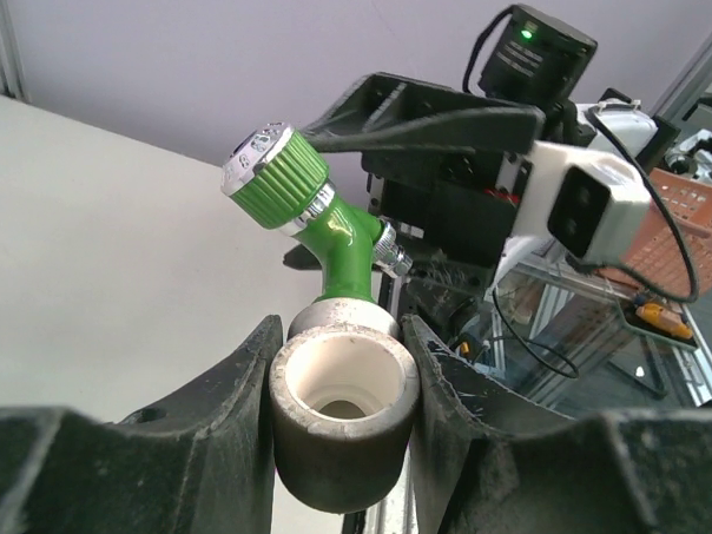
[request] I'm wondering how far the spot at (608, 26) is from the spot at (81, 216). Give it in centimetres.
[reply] Approx. 77.3 centimetres.
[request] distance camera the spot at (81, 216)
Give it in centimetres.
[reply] Approx. 62.8 centimetres.
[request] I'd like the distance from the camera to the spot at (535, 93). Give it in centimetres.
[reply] Approx. 30.0 centimetres.
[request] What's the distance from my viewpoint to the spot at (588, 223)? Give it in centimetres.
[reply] Approx. 23.3 centimetres.
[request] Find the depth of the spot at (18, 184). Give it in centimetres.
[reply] Approx. 63.6 centimetres.
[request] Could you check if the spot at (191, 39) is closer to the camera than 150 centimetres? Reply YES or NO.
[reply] YES.
